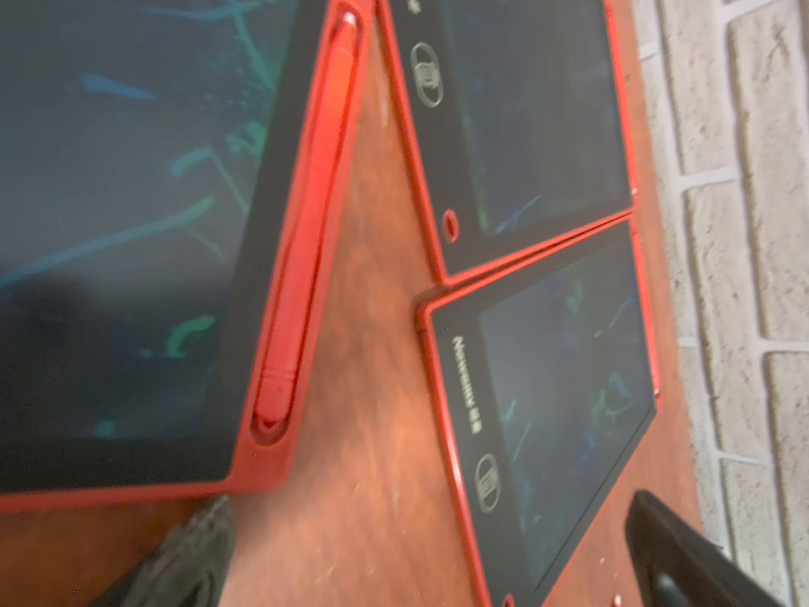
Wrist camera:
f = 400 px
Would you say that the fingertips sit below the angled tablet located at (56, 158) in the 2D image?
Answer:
yes
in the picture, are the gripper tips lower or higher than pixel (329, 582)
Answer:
higher
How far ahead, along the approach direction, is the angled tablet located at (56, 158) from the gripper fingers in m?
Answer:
0.015
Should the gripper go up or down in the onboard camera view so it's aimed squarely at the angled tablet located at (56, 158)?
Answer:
up
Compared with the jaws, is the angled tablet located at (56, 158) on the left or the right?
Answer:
left
